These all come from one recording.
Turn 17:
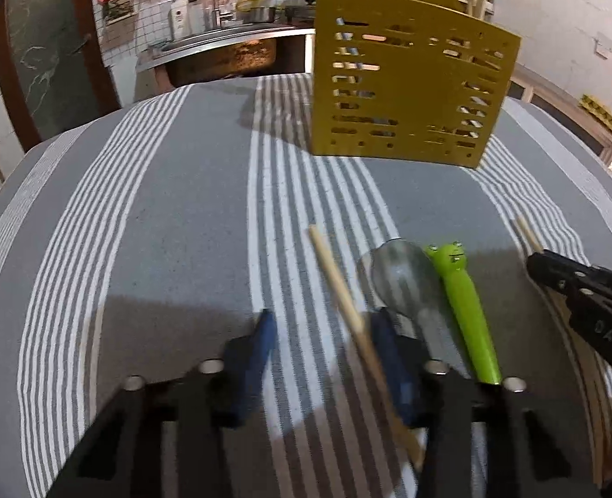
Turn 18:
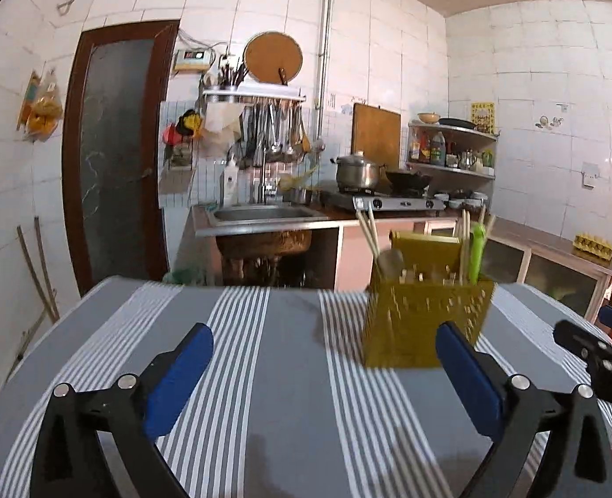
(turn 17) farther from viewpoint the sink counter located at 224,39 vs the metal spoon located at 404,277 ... The sink counter.
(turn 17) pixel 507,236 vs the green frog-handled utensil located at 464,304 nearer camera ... The green frog-handled utensil located at 464,304.
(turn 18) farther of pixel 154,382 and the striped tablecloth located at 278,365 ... The striped tablecloth located at 278,365.
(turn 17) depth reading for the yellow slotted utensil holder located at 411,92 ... 0.16 metres.
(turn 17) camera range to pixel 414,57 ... 0.14 metres.
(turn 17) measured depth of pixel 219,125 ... 0.23 metres.
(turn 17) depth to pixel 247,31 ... 0.73 metres.
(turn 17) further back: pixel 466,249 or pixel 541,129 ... Pixel 541,129.
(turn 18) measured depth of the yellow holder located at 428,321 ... 0.29 metres.
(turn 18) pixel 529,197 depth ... 1.49 metres.
